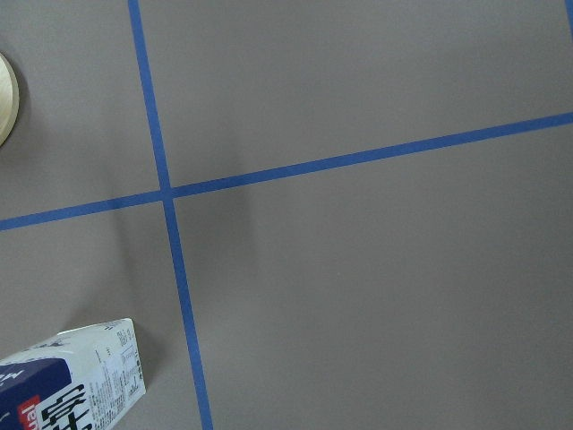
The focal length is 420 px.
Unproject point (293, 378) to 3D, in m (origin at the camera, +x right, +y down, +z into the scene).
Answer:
(0.006, 0.150, 0.388)

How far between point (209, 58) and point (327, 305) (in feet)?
0.845

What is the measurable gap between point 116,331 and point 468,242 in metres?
0.327

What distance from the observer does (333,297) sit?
1.272 feet

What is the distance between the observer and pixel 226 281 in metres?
0.392

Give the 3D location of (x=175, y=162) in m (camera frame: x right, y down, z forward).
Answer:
(-0.106, -0.052, 0.395)

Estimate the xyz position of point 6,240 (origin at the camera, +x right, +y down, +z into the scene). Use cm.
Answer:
(-27.0, 2.2, 40.0)

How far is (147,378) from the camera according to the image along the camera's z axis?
0.393m

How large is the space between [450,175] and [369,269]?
0.115 m

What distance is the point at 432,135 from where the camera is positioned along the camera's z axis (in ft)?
1.268

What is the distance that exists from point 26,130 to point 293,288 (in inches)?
11.74

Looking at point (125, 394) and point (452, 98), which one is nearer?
point (125, 394)

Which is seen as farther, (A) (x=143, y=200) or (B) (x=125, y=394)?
(A) (x=143, y=200)

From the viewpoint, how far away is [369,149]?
1.275 ft

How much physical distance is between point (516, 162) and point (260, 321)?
27.8 cm

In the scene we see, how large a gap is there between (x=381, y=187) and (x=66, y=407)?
0.994ft

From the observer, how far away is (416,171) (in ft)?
1.268

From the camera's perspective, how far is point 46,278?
15.66 inches

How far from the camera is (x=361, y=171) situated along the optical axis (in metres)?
0.389

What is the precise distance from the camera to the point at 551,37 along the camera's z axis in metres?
0.384
